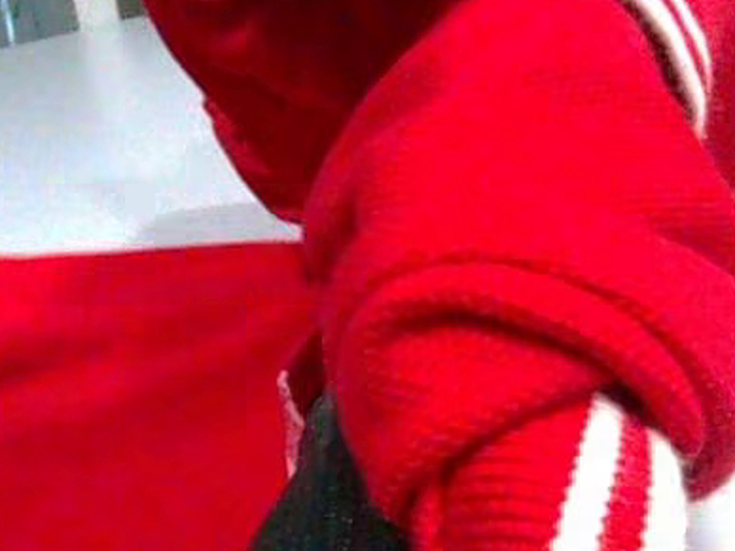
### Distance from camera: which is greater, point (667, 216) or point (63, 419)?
point (63, 419)

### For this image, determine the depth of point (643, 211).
6.1 centimetres

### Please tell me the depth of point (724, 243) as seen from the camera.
6.4 centimetres

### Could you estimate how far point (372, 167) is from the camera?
6.9 centimetres

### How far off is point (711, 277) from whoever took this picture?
6.1 centimetres

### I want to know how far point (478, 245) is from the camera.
5.7 centimetres

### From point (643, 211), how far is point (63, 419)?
20.2 centimetres

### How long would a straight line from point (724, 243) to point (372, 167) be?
3.1 centimetres

